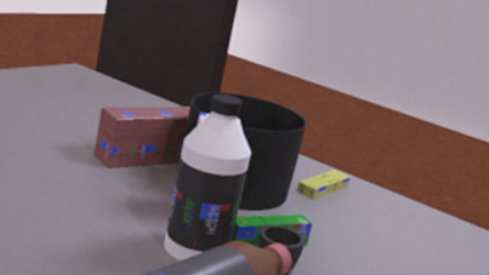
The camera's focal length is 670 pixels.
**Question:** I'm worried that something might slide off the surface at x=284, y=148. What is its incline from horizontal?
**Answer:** 89 deg.

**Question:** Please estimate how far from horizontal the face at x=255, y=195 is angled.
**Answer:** 88 deg.

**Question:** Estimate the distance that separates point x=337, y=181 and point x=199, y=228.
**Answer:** 12.9 inches.

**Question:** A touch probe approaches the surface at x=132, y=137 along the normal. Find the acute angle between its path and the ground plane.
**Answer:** 0 deg.

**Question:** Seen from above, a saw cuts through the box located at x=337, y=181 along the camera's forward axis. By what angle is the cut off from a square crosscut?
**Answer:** 52 deg.

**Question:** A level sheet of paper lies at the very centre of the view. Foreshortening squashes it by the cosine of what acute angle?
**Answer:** 72 deg.

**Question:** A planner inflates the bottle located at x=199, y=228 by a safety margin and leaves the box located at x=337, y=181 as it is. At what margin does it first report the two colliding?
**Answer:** 8.0 inches.

